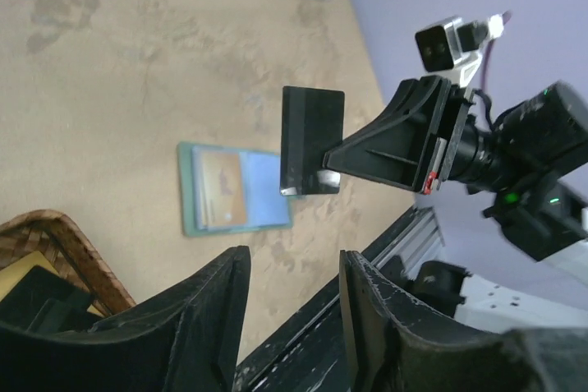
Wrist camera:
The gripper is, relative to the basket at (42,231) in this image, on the right.
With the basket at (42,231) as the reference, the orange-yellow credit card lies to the right in the picture.
